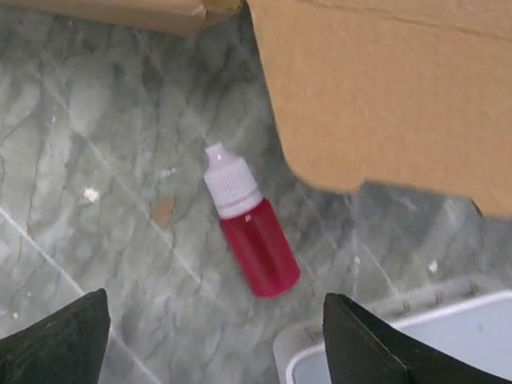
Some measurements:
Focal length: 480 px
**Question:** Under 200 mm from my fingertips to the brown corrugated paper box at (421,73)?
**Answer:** Yes.

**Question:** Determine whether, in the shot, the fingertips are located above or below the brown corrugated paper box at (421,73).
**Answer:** Below.

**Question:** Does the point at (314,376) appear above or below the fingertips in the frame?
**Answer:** Below.

